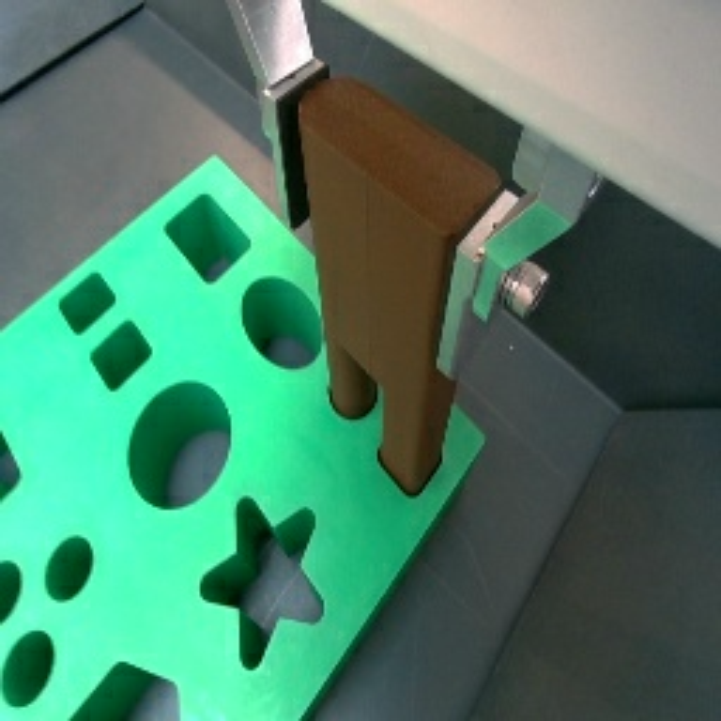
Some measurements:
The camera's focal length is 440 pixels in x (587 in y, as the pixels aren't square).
The scene depth at the spot at (364, 229) is 129 mm.
The spot at (311, 559) lies at roughly 203 mm from the camera.
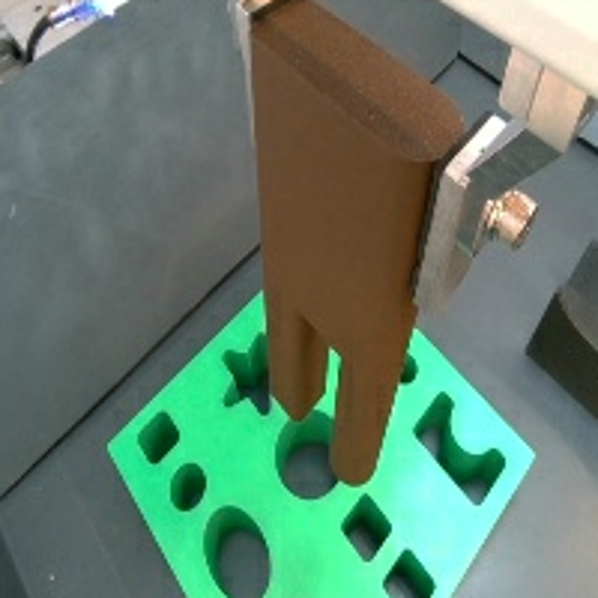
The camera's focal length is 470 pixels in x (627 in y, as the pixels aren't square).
The scene depth at the spot at (405, 423) is 353 mm.
The spot at (82, 85) lies at roughly 395 mm from the camera.
